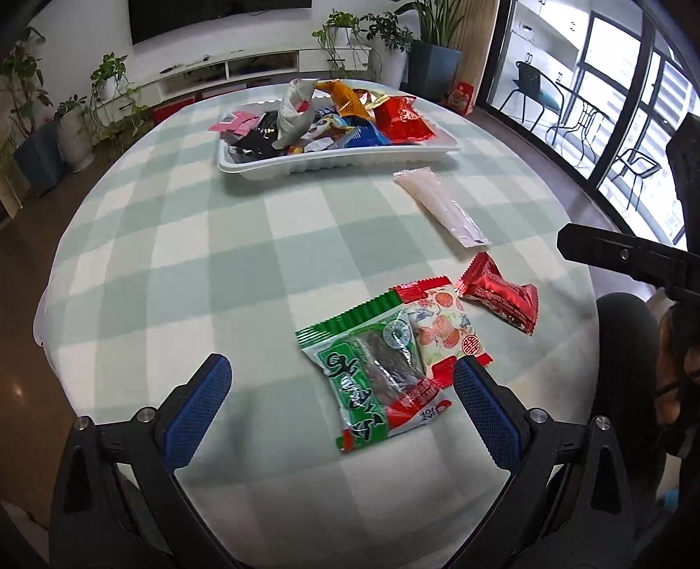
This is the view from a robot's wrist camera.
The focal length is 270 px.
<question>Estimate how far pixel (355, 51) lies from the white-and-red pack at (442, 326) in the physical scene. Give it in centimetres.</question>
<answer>Approx. 206.6 centimetres</answer>
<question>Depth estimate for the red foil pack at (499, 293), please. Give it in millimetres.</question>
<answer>Approx. 172 millimetres</answer>
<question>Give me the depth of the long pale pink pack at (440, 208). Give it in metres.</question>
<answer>Approx. 0.219 metres</answer>
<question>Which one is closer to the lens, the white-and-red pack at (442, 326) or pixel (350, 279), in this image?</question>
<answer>The white-and-red pack at (442, 326)</answer>
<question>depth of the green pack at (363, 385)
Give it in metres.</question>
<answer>Approx. 0.135 metres</answer>
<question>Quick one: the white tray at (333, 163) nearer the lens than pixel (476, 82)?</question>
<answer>Yep</answer>
